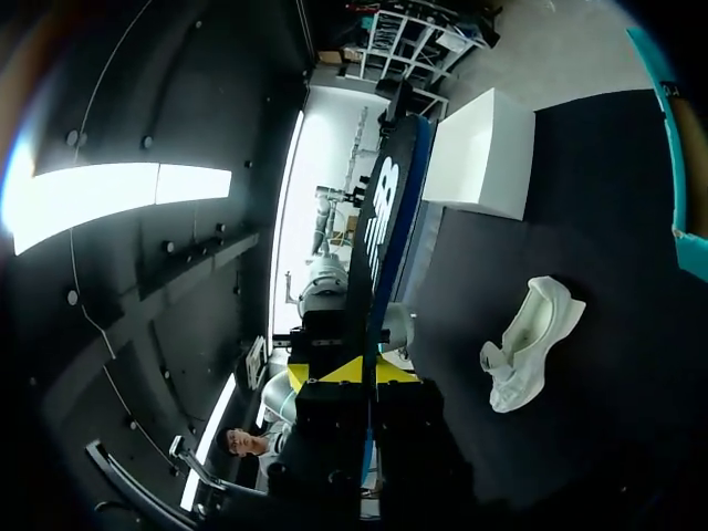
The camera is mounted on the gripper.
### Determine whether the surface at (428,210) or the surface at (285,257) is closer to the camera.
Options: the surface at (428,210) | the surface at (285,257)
the surface at (428,210)

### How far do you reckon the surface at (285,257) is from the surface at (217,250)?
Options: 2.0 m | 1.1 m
2.0 m

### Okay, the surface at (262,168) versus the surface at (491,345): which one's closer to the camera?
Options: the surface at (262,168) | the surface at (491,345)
the surface at (491,345)

